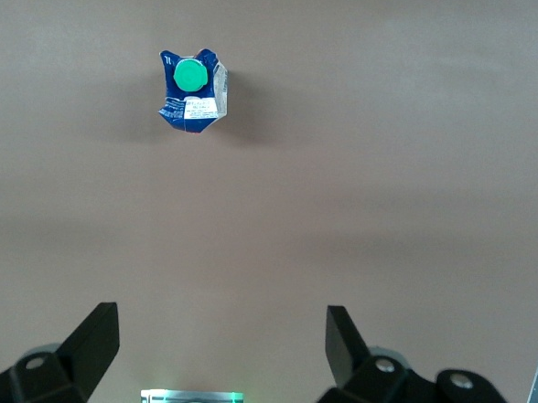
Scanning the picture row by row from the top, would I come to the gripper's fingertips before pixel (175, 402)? yes
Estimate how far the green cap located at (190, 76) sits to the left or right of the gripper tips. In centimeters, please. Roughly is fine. 5 cm to the left
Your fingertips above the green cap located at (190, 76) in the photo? no
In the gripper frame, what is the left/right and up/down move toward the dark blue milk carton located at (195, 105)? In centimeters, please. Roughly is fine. 4 cm to the left and 12 cm up
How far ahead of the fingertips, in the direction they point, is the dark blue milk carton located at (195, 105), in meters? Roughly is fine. about 0.22 m
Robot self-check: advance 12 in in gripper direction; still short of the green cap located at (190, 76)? no
